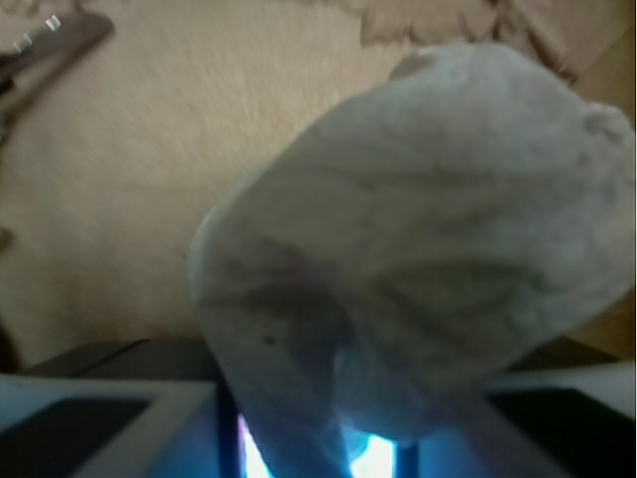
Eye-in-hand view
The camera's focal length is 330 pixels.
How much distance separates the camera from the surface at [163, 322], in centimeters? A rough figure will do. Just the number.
7
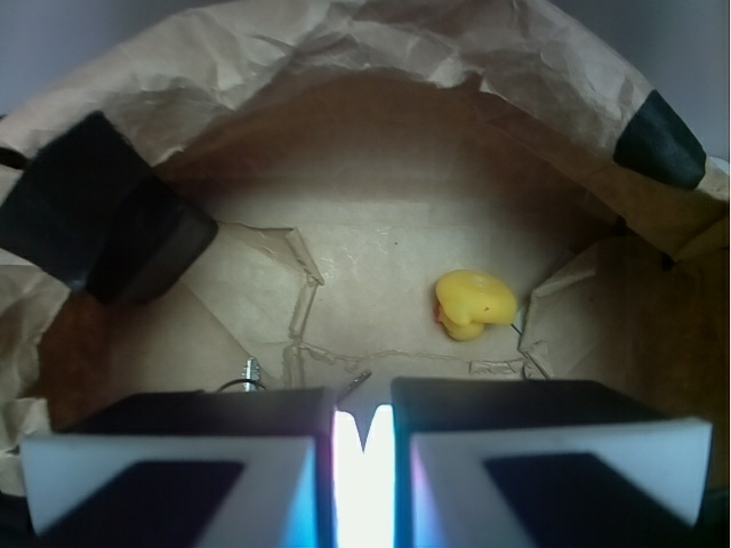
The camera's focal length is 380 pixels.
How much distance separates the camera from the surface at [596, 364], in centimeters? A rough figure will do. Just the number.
17
